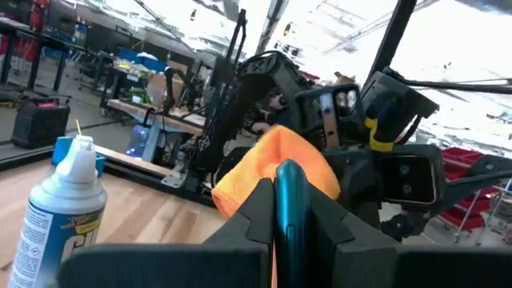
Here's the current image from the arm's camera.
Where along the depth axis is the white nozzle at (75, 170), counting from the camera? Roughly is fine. About 25 cm from the camera.
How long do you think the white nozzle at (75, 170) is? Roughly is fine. 5 cm, roughly.
